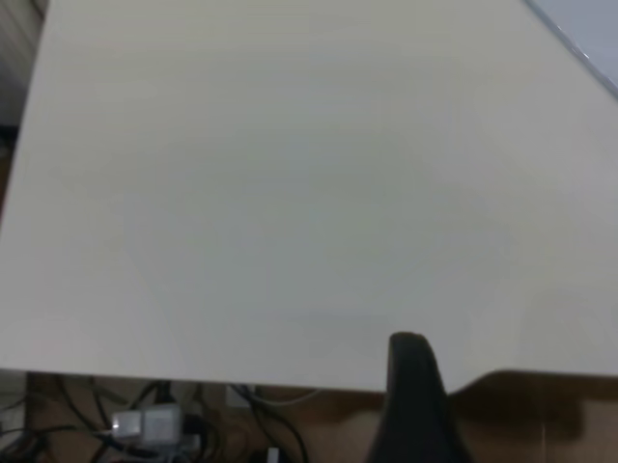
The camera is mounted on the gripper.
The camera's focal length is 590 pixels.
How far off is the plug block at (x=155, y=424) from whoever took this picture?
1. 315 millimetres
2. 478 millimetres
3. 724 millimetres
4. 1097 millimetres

4

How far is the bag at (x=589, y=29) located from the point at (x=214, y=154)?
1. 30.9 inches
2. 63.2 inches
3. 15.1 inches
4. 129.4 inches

3

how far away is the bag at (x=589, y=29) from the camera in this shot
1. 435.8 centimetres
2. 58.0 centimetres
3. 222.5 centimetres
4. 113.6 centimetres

2

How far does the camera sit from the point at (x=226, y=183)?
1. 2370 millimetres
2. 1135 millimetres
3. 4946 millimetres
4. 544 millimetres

4

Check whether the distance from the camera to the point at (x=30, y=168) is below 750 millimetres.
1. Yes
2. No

1

